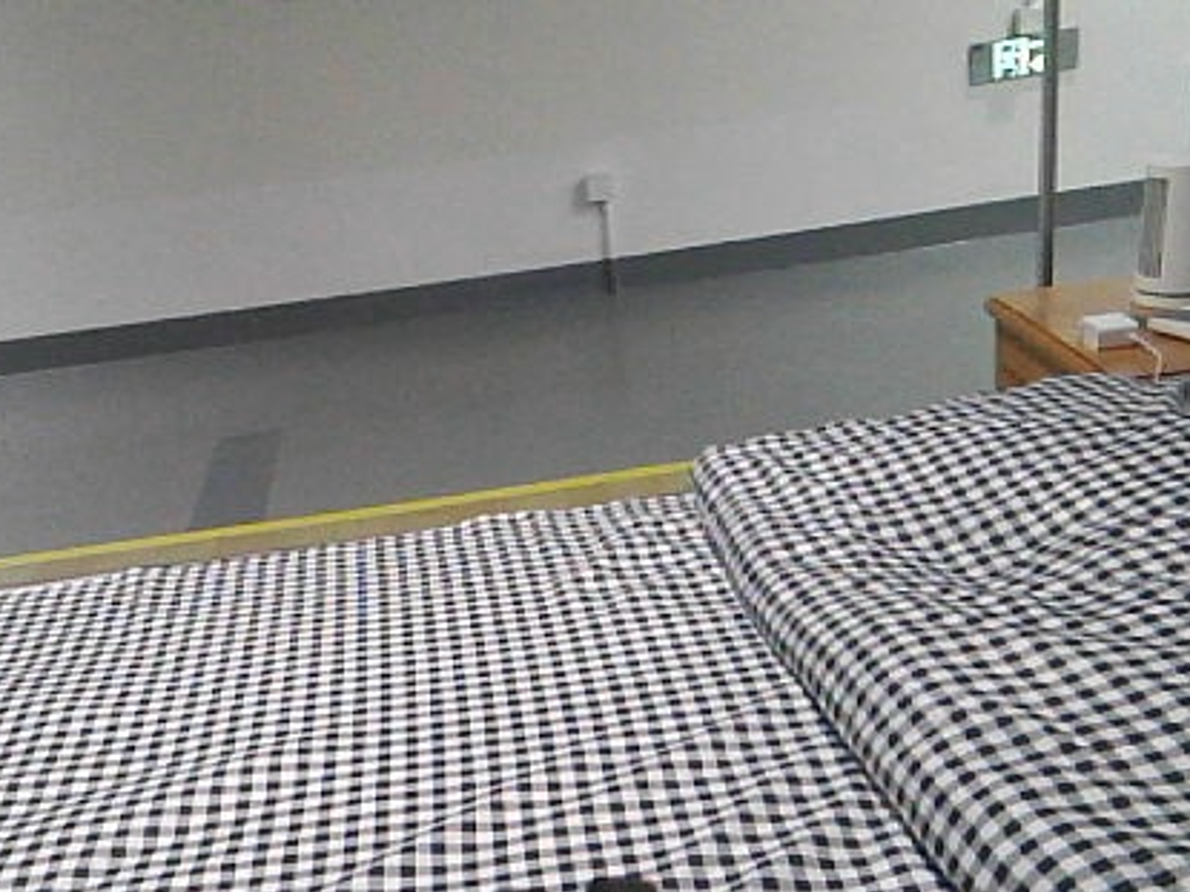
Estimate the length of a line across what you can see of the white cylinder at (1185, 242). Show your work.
Real size: about 18.3 cm
Edges: (1184, 297), (1189, 154)
Size in the image = sqrt((1189 - 1184)^2 + (297 - 154)^2) = 143 px
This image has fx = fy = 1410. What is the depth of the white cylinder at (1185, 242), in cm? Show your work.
Depth = focal length * real size / size in the image = 1410 * 18.3 / 143 = 180.4 cm
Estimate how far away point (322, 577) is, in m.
1.43
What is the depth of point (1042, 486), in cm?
121.8
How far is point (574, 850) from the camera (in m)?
0.94
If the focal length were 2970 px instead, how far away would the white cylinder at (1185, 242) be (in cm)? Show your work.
Depth = focal length * real size / size in the image = 2970 * 18.3 / 143 = 380.1 cm
